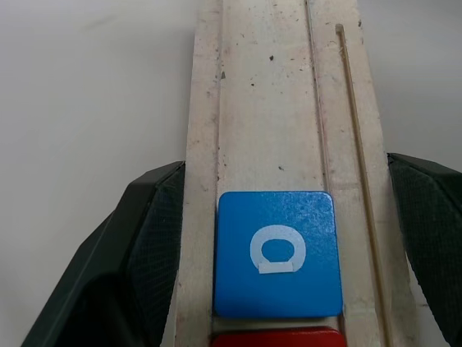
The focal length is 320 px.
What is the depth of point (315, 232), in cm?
8.6
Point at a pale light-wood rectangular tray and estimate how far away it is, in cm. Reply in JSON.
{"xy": [275, 76], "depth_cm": 11.5}
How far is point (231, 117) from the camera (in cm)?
10.8
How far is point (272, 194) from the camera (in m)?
0.092
